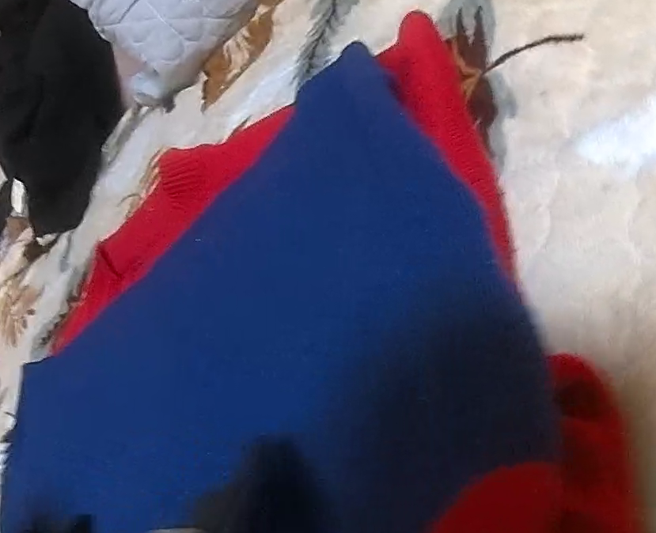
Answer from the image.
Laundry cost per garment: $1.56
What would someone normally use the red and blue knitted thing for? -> It is normally worn on the upper body to keep warm.
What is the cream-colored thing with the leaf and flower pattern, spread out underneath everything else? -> A patterned cloth cover
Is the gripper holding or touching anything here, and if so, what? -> Can't tell; the bottom edge is too dark and blurry
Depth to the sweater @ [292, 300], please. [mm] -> The distance between the lens and the sweater @ [292, 300] is 156 mm.
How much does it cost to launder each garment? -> $1.56
